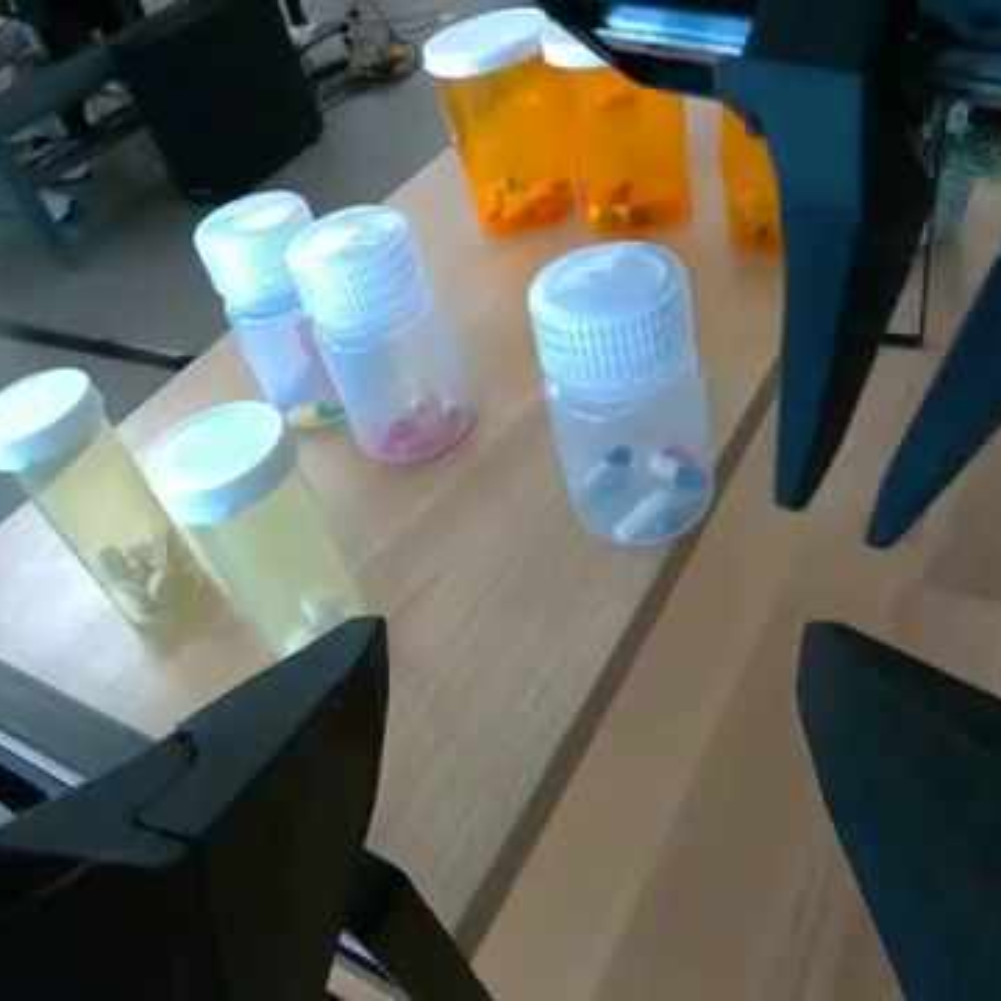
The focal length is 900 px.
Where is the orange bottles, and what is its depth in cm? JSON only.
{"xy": [551, 112], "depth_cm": 31.2}
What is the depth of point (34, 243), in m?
3.271
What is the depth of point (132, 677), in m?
0.214
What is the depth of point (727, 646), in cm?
36.1
